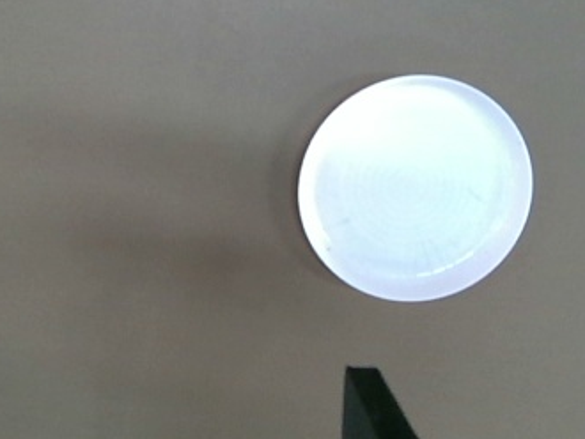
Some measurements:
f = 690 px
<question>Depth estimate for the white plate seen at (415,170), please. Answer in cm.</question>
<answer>55.8 centimeters.</answer>
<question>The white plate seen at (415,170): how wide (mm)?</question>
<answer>187 millimeters.</answer>
